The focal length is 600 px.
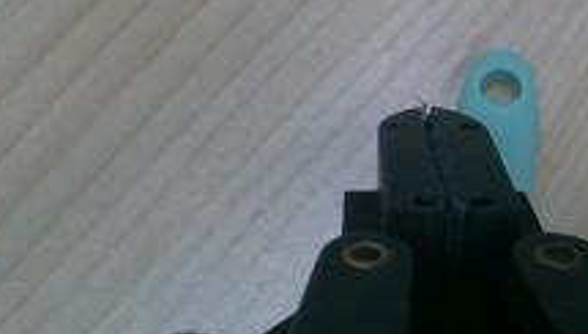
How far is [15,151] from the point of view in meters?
0.139

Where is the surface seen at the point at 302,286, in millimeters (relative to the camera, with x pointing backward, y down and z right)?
(-119, 23, 2)

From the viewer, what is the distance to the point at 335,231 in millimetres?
120

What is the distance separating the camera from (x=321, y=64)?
0.129 metres

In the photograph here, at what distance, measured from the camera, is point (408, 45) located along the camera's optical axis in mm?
126

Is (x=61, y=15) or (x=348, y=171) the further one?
(x=61, y=15)

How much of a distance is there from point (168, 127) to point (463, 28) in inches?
2.67

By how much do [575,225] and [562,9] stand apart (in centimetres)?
4.7

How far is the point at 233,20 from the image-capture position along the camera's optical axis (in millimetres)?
136

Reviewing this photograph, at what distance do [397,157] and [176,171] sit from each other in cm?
5.8

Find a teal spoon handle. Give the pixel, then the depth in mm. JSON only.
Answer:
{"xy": [501, 108], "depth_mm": 111}

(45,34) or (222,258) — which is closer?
(222,258)

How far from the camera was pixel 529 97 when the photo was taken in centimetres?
11.5

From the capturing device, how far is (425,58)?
0.125m

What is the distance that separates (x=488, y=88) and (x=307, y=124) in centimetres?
3.9

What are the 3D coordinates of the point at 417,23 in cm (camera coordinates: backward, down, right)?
(-12.7, -3.2, 2.7)

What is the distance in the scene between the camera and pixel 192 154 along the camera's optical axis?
130 millimetres

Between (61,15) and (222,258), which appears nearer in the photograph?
(222,258)
